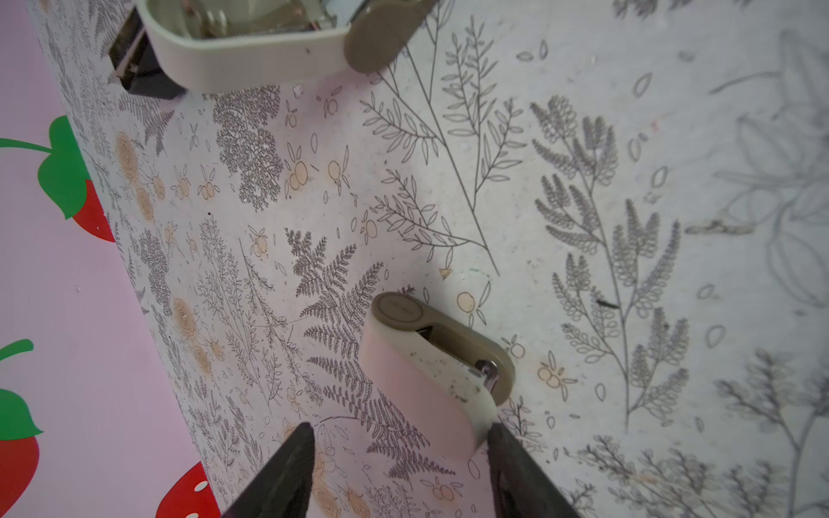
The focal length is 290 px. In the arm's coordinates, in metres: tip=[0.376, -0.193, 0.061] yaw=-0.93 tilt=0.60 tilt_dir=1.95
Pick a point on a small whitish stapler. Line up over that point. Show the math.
Small whitish stapler: pixel (441, 371)
Going straight down, the gripper lands at: (459, 358)
Offset right in the image ~ 0.007 m (measured in the arm's xy plane; from this camera angle, the point appears left of the landing spot)
Offset up in the image ~ 0.017 m (measured in the arm's xy plane; from this camera angle, the point appears below the landing spot)
Image right, in the arm's axes = (cos(yaw), sin(yaw)) = (cos(-0.93), sin(-0.93)) = (0.598, -0.802)
Image up, in the arm's axes = (-sin(yaw), cos(yaw)) = (0.802, 0.598)
Move = offset right * image right + offset up * image up = 0.007 * (0.598, -0.802) + 0.017 * (0.802, 0.598) = (0.018, 0.005) m
Goal = tip + move = (0.376, -0.193) + (0.018, 0.005) = (0.394, -0.188) m
Distance to move = sqrt(0.018**2 + 0.005**2) = 0.019 m
Already lined up (within 0.02 m)? 0.019 < 0.02, so yes
